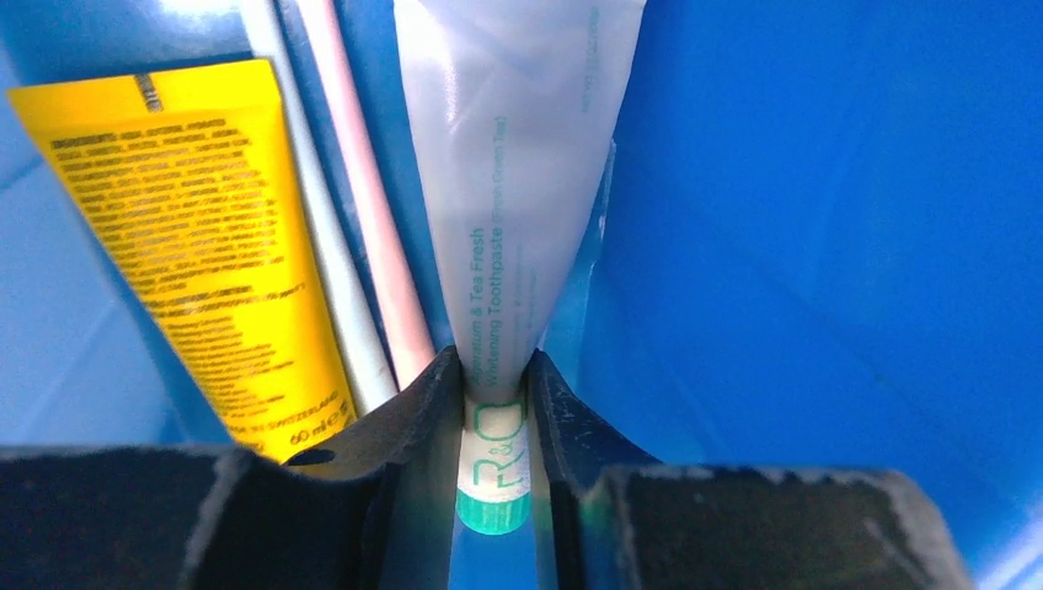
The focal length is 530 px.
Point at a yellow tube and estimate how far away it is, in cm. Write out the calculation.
Pixel: (185, 235)
Edges: (132, 289), (298, 180)
Size in the image = √((298 - 132)² + (289 - 180)²) = 199 px
Physical size ≈ 4.4 cm
Distance = focal length × physical size / size in the image = 530 × 4.4 / 199 = 11.7 cm
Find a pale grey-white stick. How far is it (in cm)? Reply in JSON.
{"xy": [314, 221], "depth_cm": 12.1}
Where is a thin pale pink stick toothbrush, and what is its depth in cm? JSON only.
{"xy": [368, 221], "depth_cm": 12.6}
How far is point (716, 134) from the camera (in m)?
0.100
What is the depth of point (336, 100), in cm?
11.0
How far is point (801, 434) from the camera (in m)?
0.086
